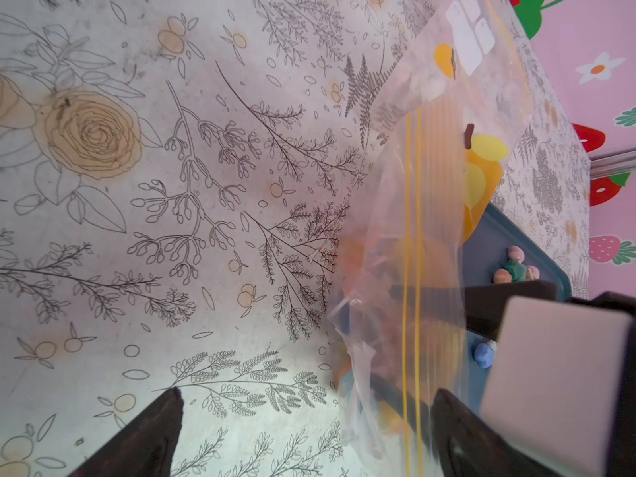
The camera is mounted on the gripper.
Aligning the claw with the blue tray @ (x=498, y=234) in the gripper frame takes 243 millimetres to the right and 54 millimetres down.
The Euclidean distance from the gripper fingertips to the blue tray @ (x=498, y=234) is 355 millimetres.
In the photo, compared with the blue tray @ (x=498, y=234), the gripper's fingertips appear lower.
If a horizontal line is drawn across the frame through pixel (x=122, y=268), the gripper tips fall below it.
